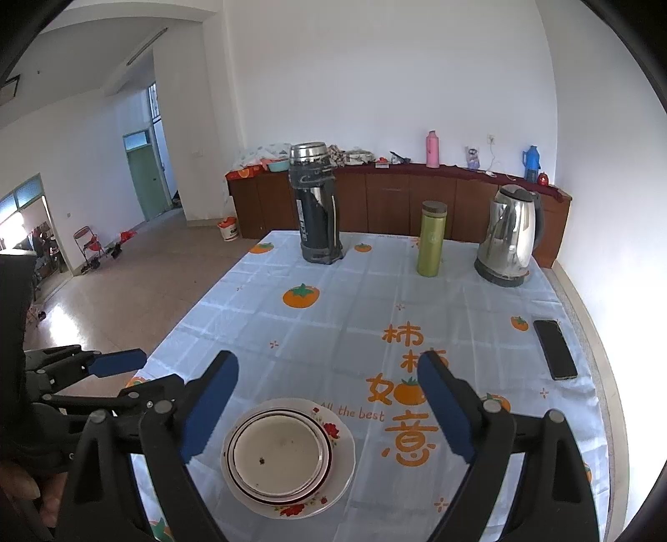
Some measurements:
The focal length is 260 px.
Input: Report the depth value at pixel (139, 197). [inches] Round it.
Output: Around 175 in
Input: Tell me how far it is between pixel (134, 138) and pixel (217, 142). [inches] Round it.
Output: Around 135 in
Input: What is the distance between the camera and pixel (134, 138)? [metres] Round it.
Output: Around 3.83 m
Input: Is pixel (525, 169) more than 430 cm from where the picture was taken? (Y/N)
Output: N
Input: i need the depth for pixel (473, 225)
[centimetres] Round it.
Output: Around 200 cm
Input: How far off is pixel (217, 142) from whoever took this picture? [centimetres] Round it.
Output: Around 276 cm
